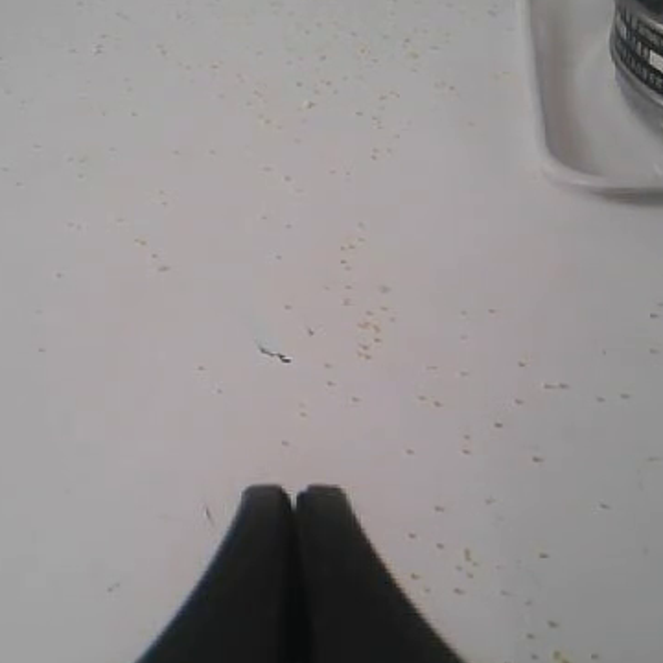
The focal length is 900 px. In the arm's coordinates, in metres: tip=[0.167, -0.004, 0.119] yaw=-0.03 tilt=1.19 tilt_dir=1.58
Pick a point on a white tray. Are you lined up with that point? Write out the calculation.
White tray: at (599, 148)
Where the gripper would land, going straight down: below the image
Offset right in the image ≈ 0.129 m
Offset up in the image ≈ 0.277 m
Image right, in the arm's axes = (cos(yaw), sin(yaw)) = (cos(-0.03), sin(-0.03)) = (1.000, -0.030)
Image up, in the arm's axes = (-sin(yaw), cos(yaw)) = (0.030, 1.000)
Move = offset right · image right + offset up · image up = 0.129 · (1.000, -0.030) + 0.277 · (0.030, 1.000) = (0.137, 0.273) m
Target = tip + move = (0.167, -0.004) + (0.137, 0.273) = (0.304, 0.269) m
Length of the move = √(0.137² + 0.273²) = 0.305 m
Lined up (within 0.02 m)? 0.305 ≥ 0.02, so no
